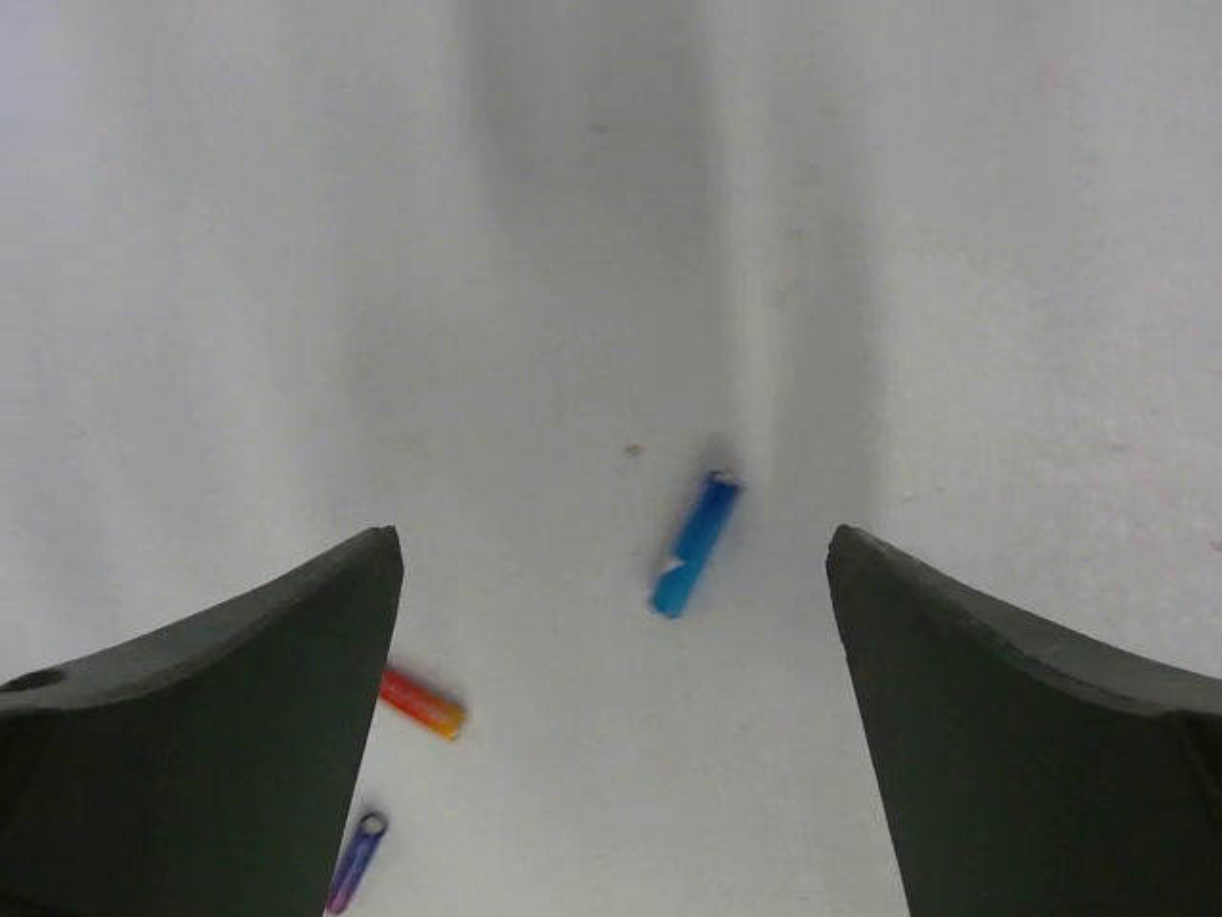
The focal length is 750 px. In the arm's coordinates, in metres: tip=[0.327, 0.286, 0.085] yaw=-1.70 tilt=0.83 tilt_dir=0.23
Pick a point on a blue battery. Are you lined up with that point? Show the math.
Blue battery: pixel (684, 562)
Where the gripper would land, going straight down: (692, 498)
Gap right in the picture ≈ -0.001 m
Gap up in the picture ≈ -0.017 m
Picture right, in the arm's axes = (cos(yaw), sin(yaw)) = (cos(-1.70), sin(-1.70)) = (-0.129, -0.992)
Picture up, in the arm's axes = (-sin(yaw), cos(yaw)) = (0.992, -0.129)
Move = gap right * picture right + gap up * picture up = -0.001 * (-0.129, -0.992) + (-0.017) * (0.992, -0.129) = (-0.017, 0.003) m
Goal = tip + move = (0.327, 0.286) + (-0.017, 0.003) = (0.310, 0.289) m
Length of the move = sqrt((-0.017)^2 + 0.003^2) = 0.017 m
Lined up (within 0.02 m)? 0.017 < 0.02, so yes
